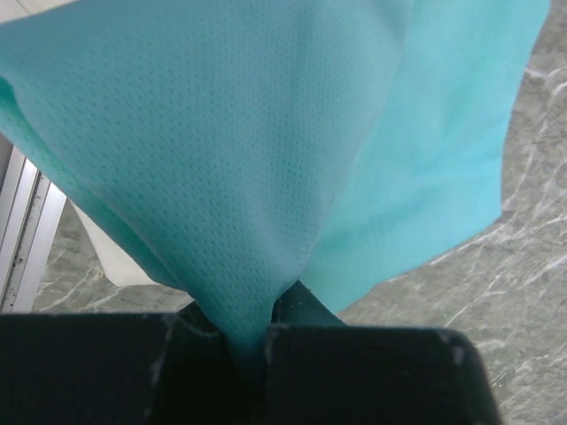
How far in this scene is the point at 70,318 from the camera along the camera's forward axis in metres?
0.034

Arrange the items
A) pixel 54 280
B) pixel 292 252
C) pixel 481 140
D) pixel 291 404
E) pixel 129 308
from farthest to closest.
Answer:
pixel 129 308, pixel 54 280, pixel 481 140, pixel 292 252, pixel 291 404

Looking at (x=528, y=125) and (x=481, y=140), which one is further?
(x=528, y=125)

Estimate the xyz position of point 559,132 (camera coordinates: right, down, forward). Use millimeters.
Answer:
(245, -73, 303)

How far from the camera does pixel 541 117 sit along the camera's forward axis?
29.4 cm

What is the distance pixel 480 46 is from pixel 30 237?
0.323 m

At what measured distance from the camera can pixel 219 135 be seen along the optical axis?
9.0 cm

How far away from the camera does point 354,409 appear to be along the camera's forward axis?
2.9 centimetres

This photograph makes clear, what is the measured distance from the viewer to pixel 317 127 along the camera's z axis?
0.115 meters

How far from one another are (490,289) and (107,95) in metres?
0.397

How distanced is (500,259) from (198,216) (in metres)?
0.360

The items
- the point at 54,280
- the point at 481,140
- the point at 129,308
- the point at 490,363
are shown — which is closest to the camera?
the point at 481,140

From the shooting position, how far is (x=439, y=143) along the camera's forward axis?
0.196 m

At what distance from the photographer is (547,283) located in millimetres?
374

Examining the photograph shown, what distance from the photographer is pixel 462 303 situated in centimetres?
36.0

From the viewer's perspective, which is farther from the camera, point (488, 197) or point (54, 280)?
point (54, 280)

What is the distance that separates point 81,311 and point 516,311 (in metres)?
0.435

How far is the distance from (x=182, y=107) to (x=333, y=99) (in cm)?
5.6

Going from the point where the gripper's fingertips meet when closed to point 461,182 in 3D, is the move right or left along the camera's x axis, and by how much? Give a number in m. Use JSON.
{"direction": "right", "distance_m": 0.117}

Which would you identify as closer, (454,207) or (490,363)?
(454,207)

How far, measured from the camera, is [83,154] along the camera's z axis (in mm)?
74

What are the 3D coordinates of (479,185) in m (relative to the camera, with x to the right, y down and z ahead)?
(0.126, -0.019, 0.220)

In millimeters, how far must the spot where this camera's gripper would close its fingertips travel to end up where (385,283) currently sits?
214

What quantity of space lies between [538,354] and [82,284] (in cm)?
50.4

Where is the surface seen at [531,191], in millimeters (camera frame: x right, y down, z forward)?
(234, -22, 322)

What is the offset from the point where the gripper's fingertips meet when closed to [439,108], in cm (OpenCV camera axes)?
(9.2, -7.6, 4.0)

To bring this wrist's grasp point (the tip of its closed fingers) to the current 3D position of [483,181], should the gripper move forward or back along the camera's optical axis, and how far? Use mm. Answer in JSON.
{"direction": "forward", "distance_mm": 71}
